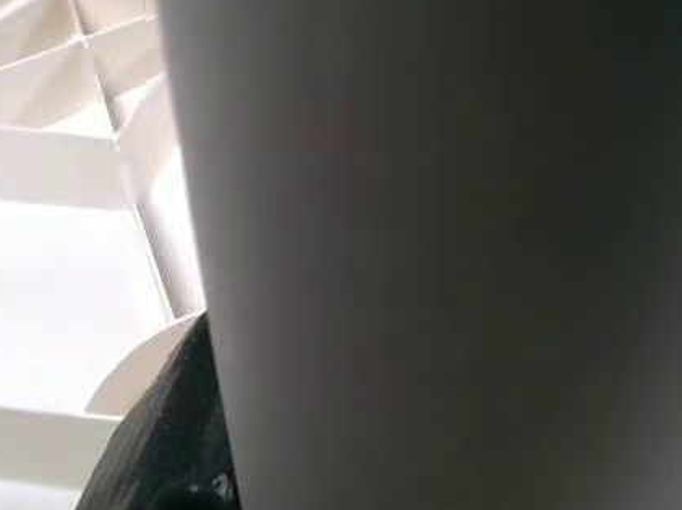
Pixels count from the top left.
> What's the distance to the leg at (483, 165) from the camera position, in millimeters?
Somewhere near 45 mm.
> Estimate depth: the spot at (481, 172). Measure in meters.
Close to 0.045 m.
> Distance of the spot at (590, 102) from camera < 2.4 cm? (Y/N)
N
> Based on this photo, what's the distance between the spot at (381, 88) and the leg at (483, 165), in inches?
They're about 0.3 in apart.
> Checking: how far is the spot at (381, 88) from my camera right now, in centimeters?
About 4.3 cm from the camera.
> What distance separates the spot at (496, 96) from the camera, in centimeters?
The depth is 4.3 cm.
